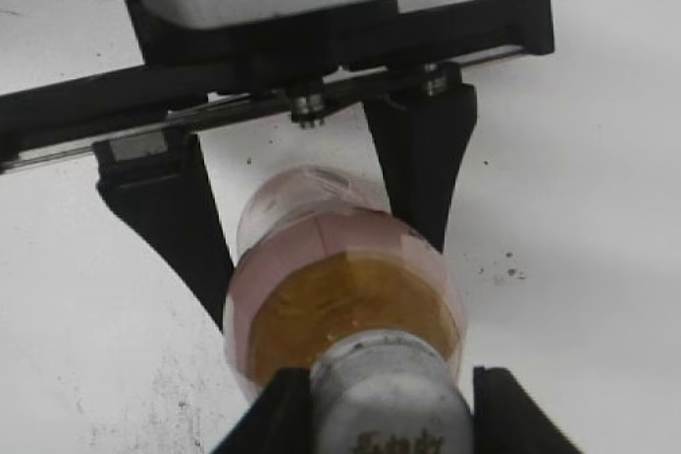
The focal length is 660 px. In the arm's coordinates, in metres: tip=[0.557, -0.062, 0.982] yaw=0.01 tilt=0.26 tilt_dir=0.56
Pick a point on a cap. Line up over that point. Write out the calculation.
Cap: pixel (394, 446)
Spot straight below the gripper: (394, 420)
Gap right in the image ~ -0.002 m
Gap up in the image ~ -0.001 m
Image right, in the arm's axes = (cos(yaw), sin(yaw)) = (cos(0.01), sin(0.01)) = (1.000, 0.010)
Image up, in the arm's axes = (-sin(yaw), cos(yaw)) = (-0.010, 1.000)
Move = gap right * image right + gap up * image up = -0.002 * (1.000, 0.010) + (-0.001) * (-0.010, 1.000) = (-0.002, -0.001) m
Goal = tip + move = (0.557, -0.062) + (-0.002, -0.001) = (0.555, -0.063) m
Distance to move = sqrt((-0.002)**2 + (-0.001)**2) = 0.002 m
Lined up before the move (within 0.02 m)? 0.002 < 0.02, so yes
